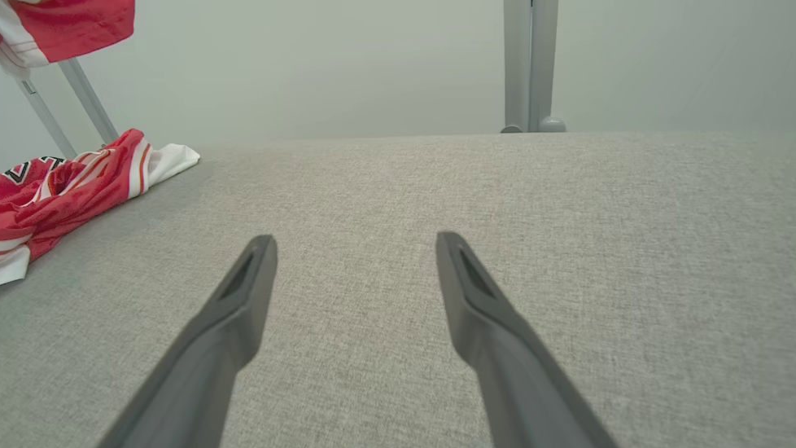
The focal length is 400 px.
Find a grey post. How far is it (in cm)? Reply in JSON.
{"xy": [522, 26], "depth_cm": 58.2}
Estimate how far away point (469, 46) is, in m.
0.622
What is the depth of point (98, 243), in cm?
35.9
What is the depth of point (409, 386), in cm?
17.8
